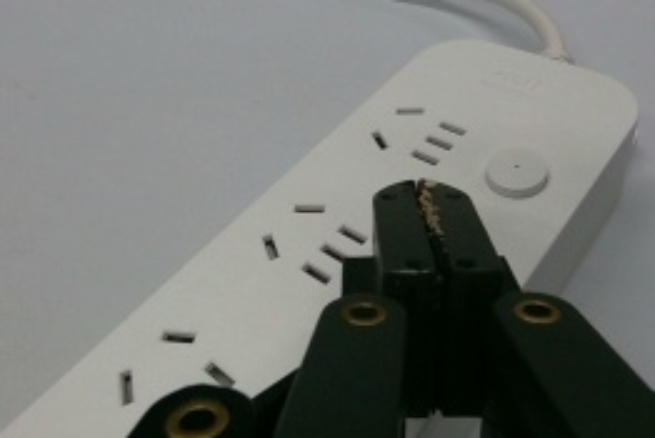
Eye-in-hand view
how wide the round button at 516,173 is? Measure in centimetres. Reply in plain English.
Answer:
In reality, the round button at 516,173 is 1.4 cm wide.
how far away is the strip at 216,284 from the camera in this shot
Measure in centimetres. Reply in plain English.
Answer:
Judging by eye, the strip at 216,284 is 12.1 cm from the camera.
